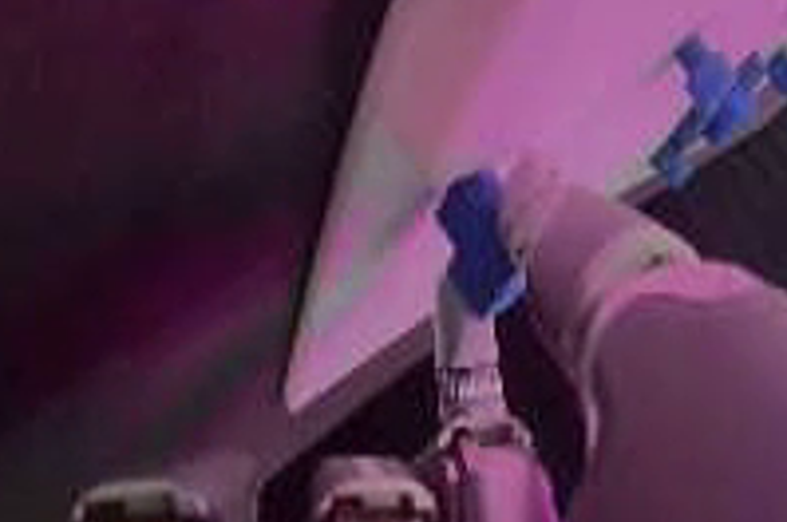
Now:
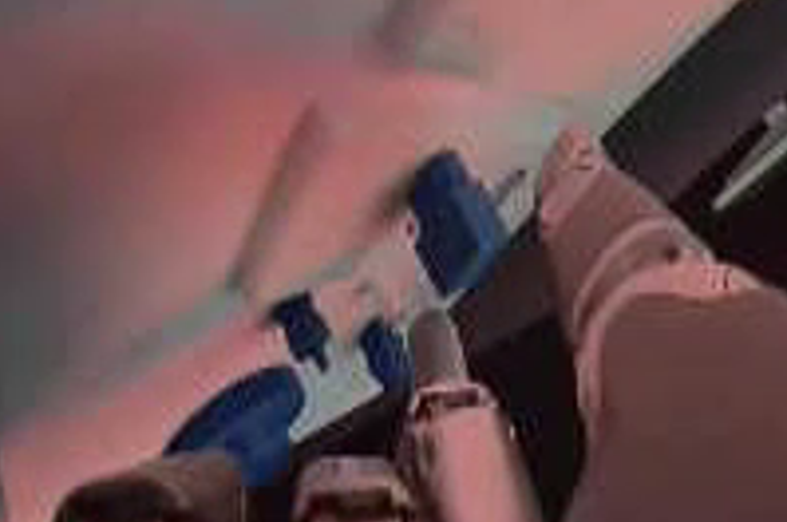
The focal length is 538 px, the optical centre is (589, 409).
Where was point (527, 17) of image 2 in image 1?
out of view
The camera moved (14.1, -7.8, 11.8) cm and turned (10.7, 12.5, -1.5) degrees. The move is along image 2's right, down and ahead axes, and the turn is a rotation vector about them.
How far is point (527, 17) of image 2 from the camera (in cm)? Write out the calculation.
In image 1: out of view, so can't triangulate
Depth by eye ≈ 11.2 cm
